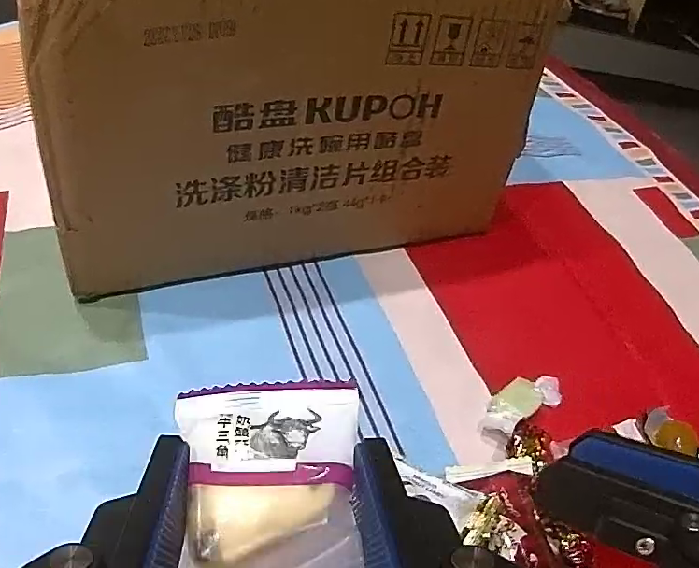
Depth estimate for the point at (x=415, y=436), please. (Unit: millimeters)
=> I'd estimate 227 millimeters.
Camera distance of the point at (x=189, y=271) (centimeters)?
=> 25.9 centimeters, roughly.
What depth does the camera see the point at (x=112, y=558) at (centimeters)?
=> Its depth is about 7.5 centimeters.
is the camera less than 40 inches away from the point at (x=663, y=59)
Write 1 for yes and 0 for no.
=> 0
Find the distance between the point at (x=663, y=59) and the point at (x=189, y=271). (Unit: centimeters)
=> ~293.7 centimeters
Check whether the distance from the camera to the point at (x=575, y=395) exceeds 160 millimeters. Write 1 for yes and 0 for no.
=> 1
